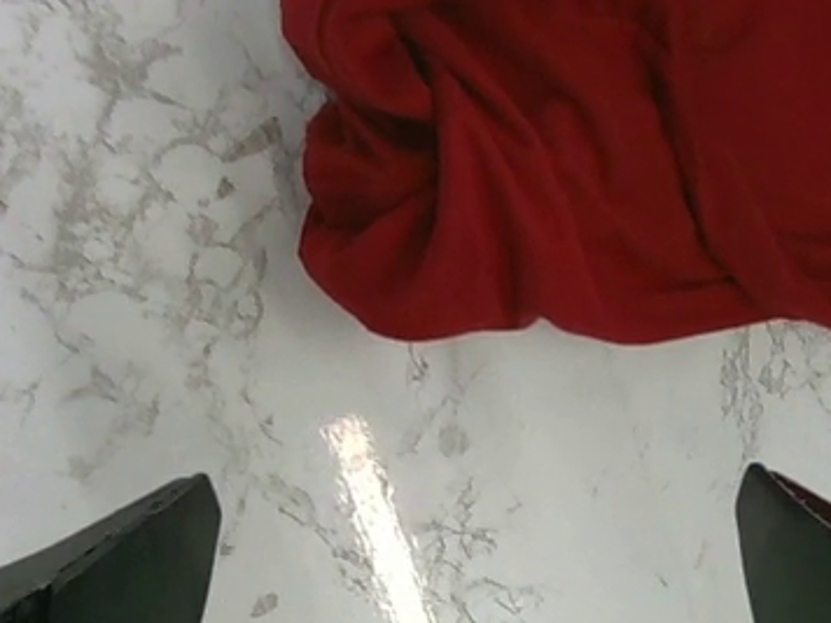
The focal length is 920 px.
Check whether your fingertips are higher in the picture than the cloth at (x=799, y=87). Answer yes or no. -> No.
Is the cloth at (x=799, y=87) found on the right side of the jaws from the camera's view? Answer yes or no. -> Yes
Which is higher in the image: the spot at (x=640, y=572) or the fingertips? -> The fingertips are higher in the image.
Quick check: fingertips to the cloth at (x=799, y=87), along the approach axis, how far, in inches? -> 11.0 in in the pointing direction.
